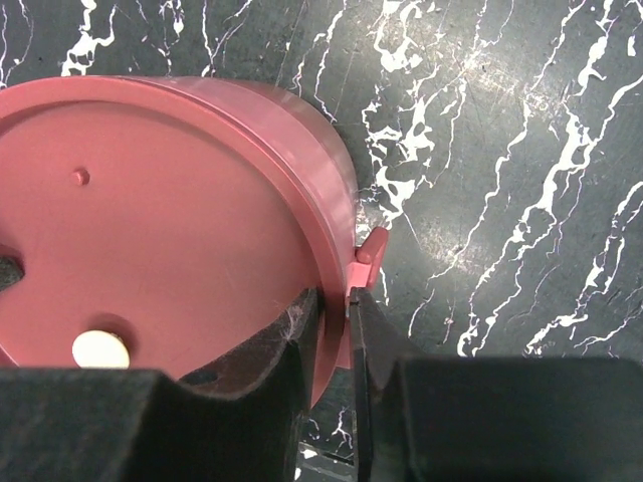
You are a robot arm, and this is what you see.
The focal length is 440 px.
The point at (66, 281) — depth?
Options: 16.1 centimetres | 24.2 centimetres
16.1 centimetres

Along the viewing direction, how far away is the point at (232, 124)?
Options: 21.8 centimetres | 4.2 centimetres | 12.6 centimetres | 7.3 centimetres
12.6 centimetres

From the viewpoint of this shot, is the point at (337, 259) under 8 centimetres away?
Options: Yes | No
No

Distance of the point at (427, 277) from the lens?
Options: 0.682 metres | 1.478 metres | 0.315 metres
0.315 metres

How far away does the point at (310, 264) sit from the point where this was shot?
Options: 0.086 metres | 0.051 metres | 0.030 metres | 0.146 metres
0.146 metres

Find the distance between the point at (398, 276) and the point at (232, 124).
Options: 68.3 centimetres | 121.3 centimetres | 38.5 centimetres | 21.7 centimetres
21.7 centimetres

